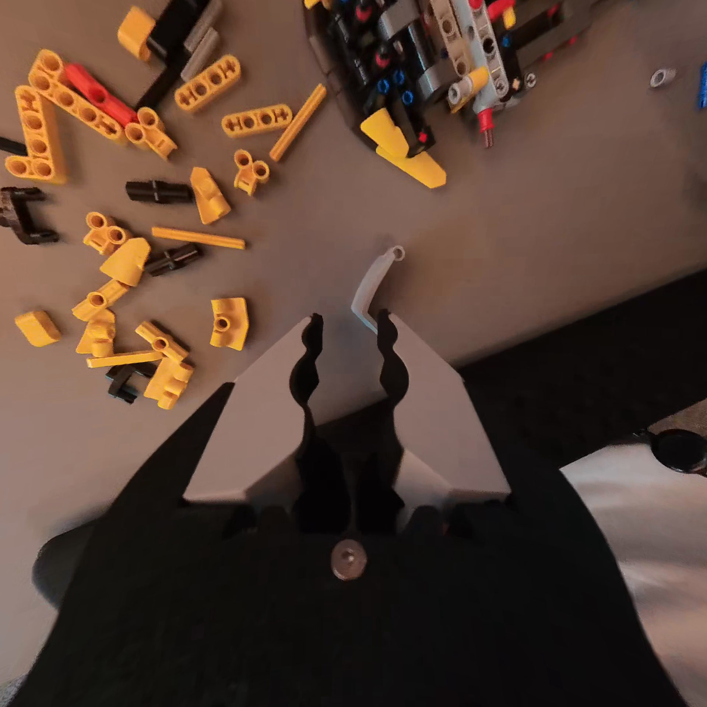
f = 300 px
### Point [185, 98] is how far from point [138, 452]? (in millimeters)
Just about 173 mm.

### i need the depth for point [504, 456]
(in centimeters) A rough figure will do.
Depth: 7 cm.

